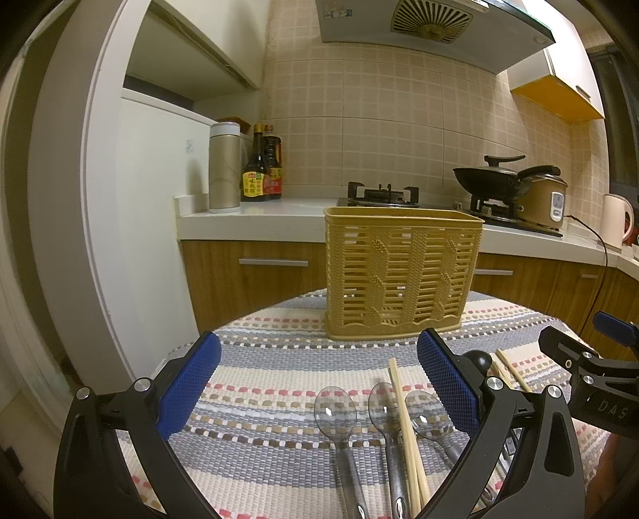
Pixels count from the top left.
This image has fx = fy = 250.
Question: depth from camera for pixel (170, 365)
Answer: Its depth is about 75 mm.

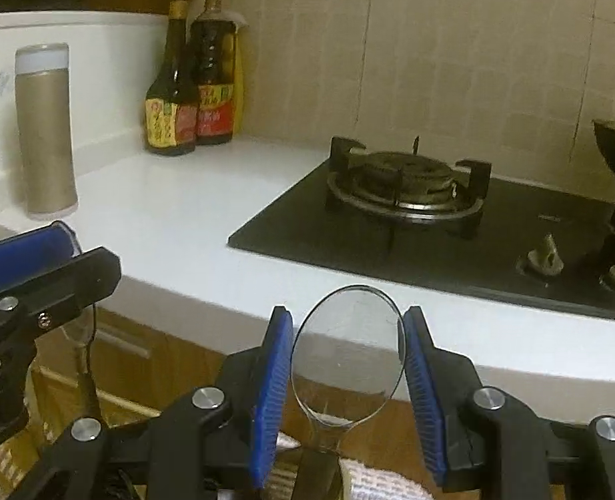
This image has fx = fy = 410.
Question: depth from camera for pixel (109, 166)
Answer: Its depth is about 632 mm.

